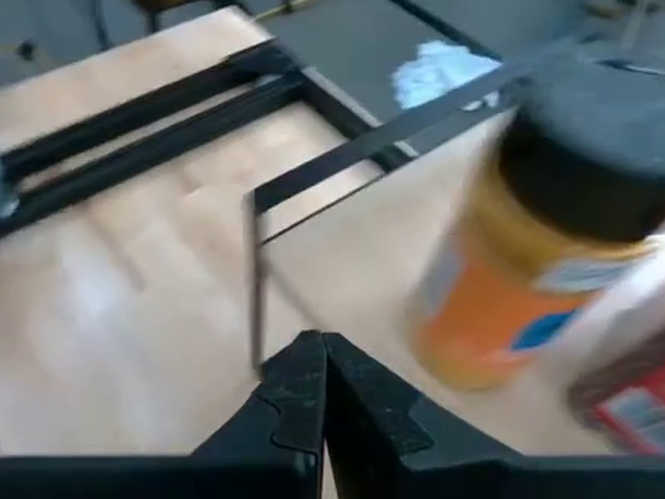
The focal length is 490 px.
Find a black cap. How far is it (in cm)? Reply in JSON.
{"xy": [621, 136], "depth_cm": 10.7}
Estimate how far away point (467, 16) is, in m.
2.042
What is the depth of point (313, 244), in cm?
21.7
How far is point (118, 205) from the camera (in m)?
0.419
